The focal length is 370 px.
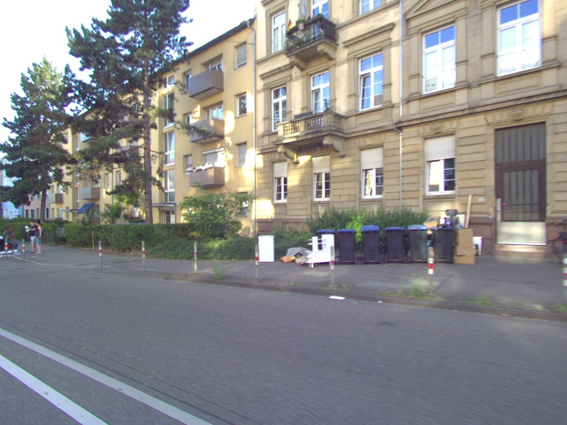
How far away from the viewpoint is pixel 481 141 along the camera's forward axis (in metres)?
12.9

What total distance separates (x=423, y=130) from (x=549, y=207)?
4.58 meters

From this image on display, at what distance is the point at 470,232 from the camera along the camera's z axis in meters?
11.1

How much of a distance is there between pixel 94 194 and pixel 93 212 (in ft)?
9.69

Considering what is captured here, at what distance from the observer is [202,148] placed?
2347cm

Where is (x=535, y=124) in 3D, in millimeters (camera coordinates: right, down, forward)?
(7760, -2656, 12187)

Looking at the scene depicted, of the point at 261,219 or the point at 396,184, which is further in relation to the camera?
the point at 261,219

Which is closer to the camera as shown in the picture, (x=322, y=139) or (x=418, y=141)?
(x=418, y=141)

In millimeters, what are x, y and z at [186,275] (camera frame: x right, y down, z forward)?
(-2677, 1681, 10131)

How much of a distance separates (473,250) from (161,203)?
2180 centimetres

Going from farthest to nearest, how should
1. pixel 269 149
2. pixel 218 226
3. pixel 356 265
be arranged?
pixel 269 149
pixel 218 226
pixel 356 265

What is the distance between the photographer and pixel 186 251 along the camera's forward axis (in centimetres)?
1419

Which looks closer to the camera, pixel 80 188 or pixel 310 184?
pixel 310 184

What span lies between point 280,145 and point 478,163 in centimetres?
815

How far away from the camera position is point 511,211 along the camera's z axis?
41.4 ft

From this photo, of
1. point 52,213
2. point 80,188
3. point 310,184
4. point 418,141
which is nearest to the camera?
point 418,141

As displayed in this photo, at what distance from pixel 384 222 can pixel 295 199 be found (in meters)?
6.37

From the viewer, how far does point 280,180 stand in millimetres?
19371

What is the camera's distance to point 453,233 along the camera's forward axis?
11.0m

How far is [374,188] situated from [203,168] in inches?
410

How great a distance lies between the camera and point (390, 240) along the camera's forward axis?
1144 centimetres

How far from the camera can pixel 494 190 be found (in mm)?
12758

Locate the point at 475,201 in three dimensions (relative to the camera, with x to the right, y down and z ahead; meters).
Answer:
(6.39, -0.34, 13.02)
